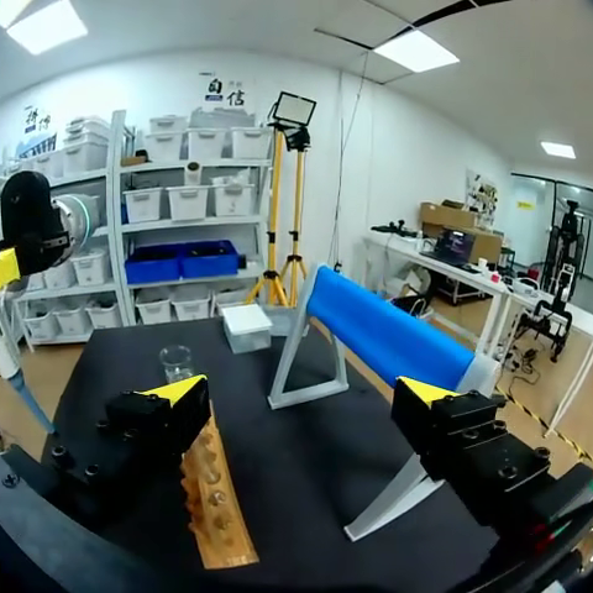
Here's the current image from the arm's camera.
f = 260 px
Any idea how wide the white box located at [246, 326] is?
(a) 3 centimetres
(b) 7 centimetres
(c) 4 centimetres
(d) 11 centimetres
Answer: d
depth from camera for the white box located at [246, 326]
(a) 146 centimetres
(b) 61 centimetres
(c) 94 centimetres
Answer: b
Please report the distance between the lens and the rack located at [218, 498].
(a) 41 centimetres
(b) 20 centimetres
Answer: b
